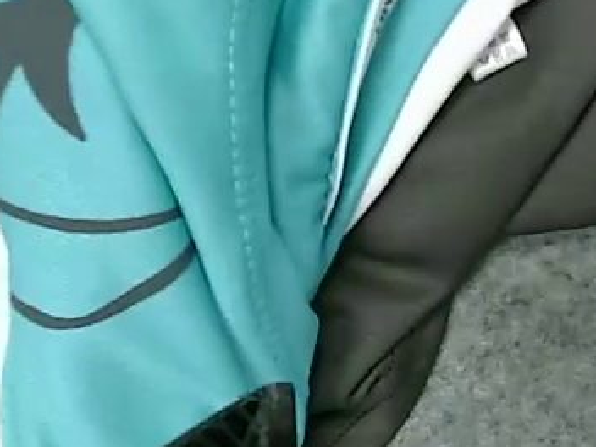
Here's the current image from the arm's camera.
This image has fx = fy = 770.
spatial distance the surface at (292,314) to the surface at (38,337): 5.3 centimetres
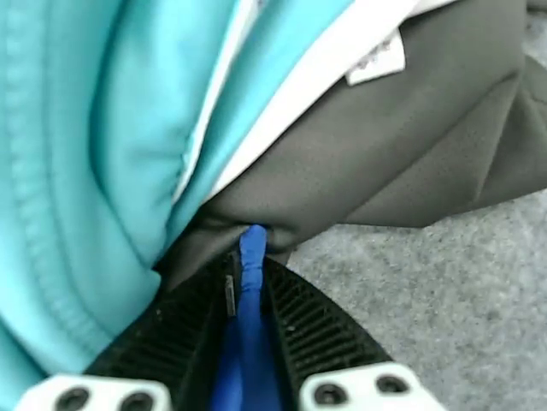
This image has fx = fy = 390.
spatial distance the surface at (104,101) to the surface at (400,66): 6.4 centimetres
